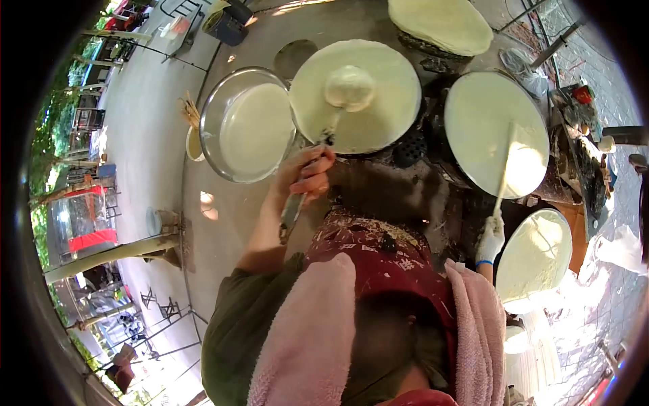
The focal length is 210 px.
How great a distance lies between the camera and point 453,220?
1.21 m

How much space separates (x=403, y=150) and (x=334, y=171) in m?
0.72

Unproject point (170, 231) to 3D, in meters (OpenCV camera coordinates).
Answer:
(-1.856, 0.173, 1.740)

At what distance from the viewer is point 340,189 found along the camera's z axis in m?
1.33

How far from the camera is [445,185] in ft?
3.94

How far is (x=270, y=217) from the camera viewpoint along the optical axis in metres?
0.31

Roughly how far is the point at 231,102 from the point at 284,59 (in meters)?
0.40

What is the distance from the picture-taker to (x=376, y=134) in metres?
0.53

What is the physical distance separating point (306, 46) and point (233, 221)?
145.4 cm

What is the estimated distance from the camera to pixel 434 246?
4.186 feet

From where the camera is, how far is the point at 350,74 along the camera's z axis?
318 mm

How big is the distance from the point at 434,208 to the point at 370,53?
102.0cm

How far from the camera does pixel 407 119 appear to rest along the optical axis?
0.50 meters

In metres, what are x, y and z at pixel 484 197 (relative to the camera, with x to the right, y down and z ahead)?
(0.570, -0.075, 0.666)

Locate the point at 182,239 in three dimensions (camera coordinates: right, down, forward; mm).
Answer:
(-1718, 253, 1807)

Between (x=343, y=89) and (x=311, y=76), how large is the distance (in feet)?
0.94

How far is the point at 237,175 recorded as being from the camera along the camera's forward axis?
2.752ft
